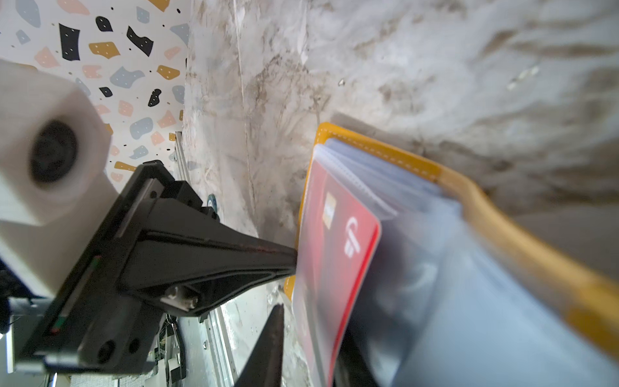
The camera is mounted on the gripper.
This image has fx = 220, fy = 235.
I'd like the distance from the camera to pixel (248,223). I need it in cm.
Roughly 19cm.

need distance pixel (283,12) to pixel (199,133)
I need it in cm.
Roughly 25cm.

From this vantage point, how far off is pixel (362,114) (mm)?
Roughly 93mm.

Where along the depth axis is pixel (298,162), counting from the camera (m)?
Roughly 0.13m.

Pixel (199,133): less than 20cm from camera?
No.

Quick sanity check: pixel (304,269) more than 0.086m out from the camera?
Yes.

